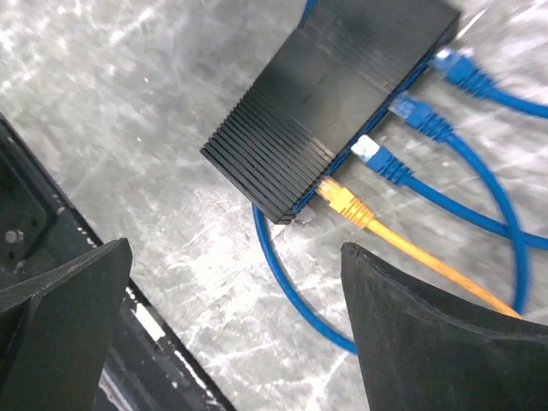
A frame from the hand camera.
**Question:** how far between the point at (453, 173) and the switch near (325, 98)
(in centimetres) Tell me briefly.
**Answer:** Taking depth into account, the point at (453, 173) and the switch near (325, 98) are 8.2 cm apart.

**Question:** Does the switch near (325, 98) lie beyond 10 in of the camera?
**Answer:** no

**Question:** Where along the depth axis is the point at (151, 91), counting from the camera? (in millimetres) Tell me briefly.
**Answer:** Along the camera's viewing axis, the point at (151, 91) is 279 mm out.

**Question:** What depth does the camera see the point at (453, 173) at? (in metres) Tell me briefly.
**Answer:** Measured from the camera, the point at (453, 173) is 0.217 m away.

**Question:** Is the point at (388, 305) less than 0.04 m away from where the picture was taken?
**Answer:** no

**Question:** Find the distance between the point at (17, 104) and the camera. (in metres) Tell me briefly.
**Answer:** The estimated depth of the point at (17, 104) from the camera is 0.323 m.

